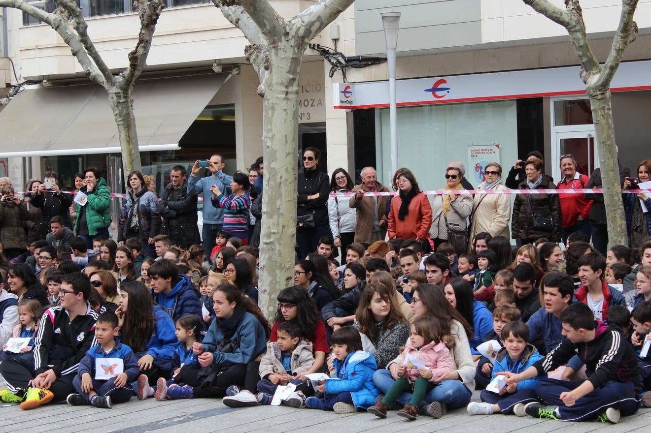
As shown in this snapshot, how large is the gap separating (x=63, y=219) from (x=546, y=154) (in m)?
8.80

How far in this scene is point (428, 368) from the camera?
7.11 m

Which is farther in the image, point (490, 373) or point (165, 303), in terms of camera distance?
point (165, 303)

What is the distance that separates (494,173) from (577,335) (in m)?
5.59

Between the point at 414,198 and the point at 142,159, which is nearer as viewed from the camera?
the point at 414,198

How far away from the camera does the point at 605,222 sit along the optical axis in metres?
11.7

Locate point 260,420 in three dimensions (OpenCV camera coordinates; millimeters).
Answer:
(-496, 1575, 7284)

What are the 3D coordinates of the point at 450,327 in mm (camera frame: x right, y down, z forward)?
(983, 872, 7434)

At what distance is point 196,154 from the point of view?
2177 centimetres

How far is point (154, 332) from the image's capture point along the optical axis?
29.1 feet

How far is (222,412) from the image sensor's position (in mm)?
7699

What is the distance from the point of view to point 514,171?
13190 mm

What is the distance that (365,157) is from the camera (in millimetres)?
19375

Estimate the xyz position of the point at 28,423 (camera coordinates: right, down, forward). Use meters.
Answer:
(-2.40, 1.68, 7.67)

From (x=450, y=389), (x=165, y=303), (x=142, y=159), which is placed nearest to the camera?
(x=450, y=389)

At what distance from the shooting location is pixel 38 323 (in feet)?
29.9

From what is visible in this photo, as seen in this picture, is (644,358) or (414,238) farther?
(414,238)

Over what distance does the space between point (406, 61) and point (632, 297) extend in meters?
11.3

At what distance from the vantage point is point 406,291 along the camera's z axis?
31.0 ft

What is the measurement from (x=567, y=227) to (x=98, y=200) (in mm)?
7190

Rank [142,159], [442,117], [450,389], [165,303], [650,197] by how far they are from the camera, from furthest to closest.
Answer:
[142,159], [442,117], [650,197], [165,303], [450,389]

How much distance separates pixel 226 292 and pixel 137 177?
6.41 metres

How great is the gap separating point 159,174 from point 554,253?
1419cm
